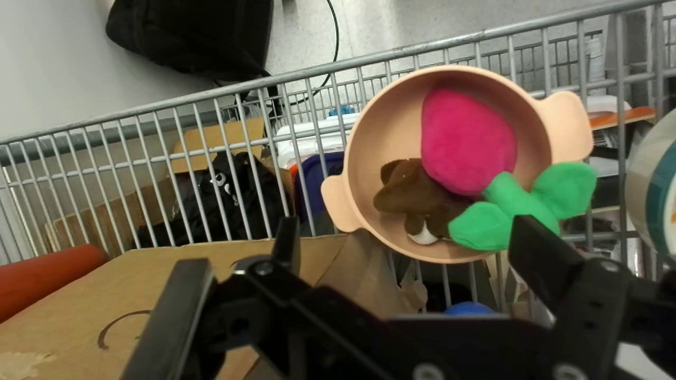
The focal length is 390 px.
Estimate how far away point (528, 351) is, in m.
0.084
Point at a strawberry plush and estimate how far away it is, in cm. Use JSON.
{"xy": [467, 139], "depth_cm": 21.3}
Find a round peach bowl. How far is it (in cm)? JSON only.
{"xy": [364, 129], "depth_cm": 23.8}
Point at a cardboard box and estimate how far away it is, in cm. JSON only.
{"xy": [77, 303], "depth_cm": 26.1}
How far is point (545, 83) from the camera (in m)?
0.244
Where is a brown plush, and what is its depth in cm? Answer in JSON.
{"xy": [417, 196], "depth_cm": 22.4}
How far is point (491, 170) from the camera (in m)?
0.210
